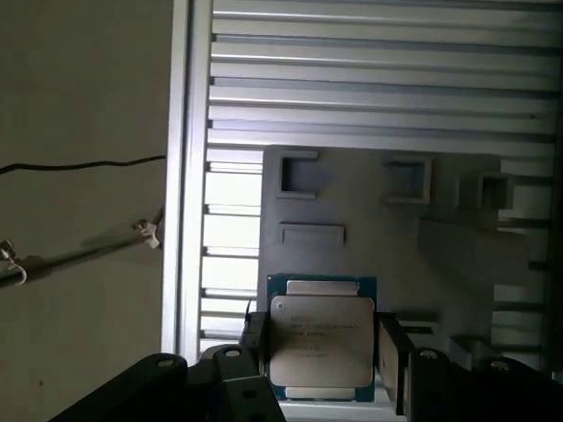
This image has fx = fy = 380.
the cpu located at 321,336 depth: 155 millimetres.
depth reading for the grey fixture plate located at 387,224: 346 millimetres.
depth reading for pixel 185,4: 351 millimetres.
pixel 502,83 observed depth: 342 millimetres.
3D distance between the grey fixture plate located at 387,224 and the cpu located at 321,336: 210 millimetres.
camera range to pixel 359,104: 350 millimetres.
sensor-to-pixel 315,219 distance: 348 millimetres.
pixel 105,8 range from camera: 1185 millimetres.
